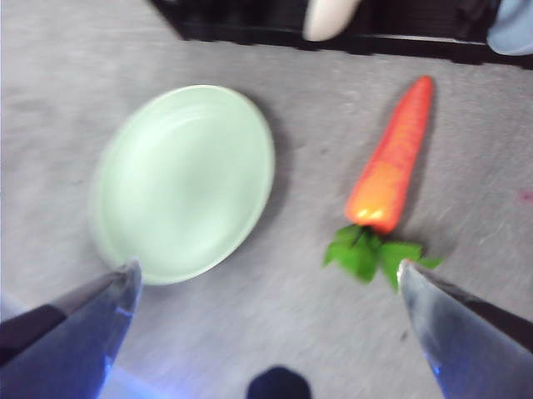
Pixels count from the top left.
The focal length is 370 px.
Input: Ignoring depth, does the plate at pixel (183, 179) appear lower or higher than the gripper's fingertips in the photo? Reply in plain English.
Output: The plate at pixel (183, 179) is higher in the photo.
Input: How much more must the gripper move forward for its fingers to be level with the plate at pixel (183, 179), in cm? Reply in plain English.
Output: The along-axis distance from the fingertips to the plate at pixel (183, 179) works out to 25.4 centimeters.
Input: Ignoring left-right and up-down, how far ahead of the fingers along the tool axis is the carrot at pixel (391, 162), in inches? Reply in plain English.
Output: Looking down the gripper's axis, the fingertips are behind the carrot at pixel (391, 162) by 6.4 inches.
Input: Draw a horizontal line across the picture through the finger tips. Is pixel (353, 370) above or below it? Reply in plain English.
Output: Pixel (353, 370) appears below the finger tips in the picture.
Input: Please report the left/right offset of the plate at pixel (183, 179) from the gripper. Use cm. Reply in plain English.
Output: Centering the tool tip on the plate at pixel (183, 179) calls for a sideways translation of 9.2 centimeters to the left.
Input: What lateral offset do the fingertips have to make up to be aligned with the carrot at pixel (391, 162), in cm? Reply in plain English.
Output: Measured left/right from the fingertips, the carrot at pixel (391, 162) sits 9.0 centimeters to the right.
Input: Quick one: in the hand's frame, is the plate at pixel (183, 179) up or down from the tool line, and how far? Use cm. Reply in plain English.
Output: The gripper's vertical error to the plate at pixel (183, 179), expressed in its own frame, is 5.0 centimeters down.
